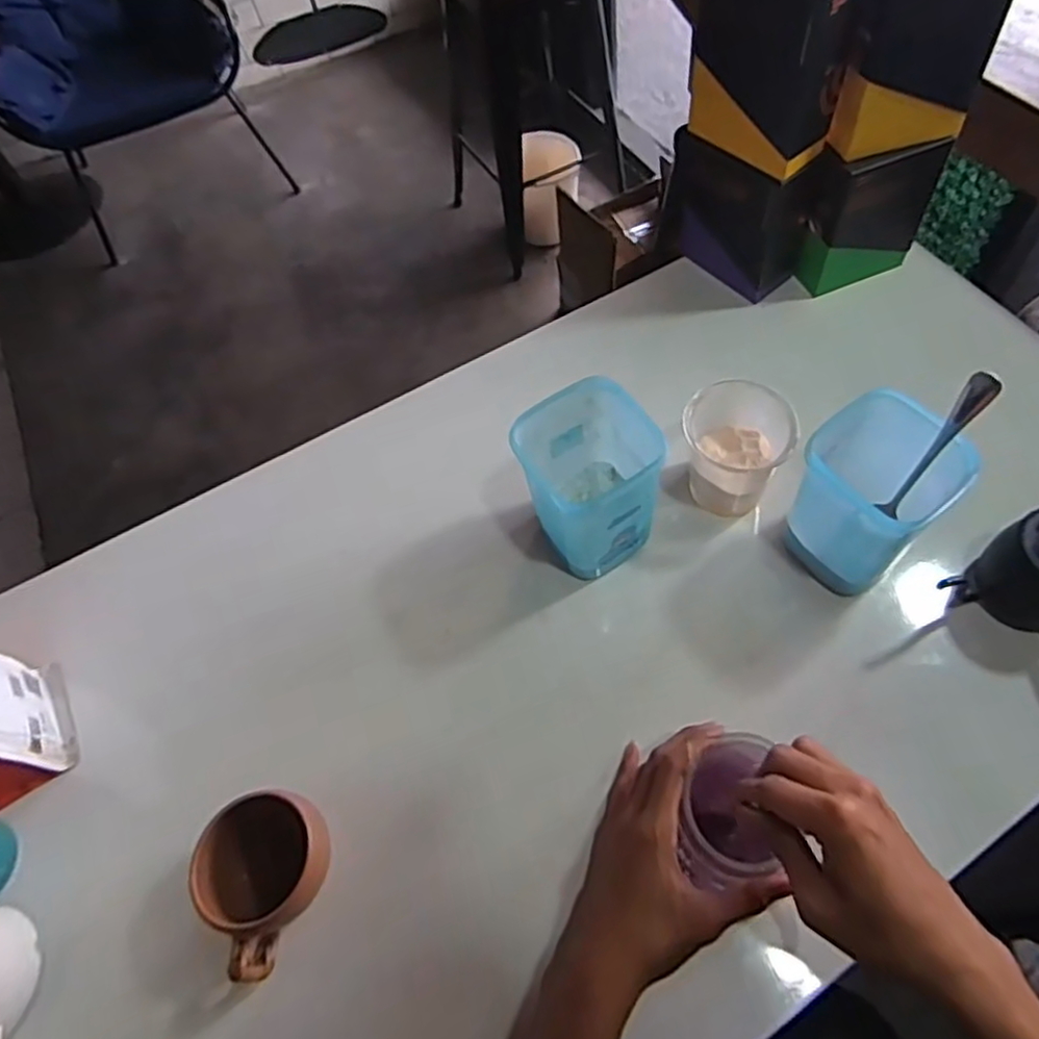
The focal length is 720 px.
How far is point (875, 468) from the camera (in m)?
0.517
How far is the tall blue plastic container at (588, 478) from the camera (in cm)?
58.2
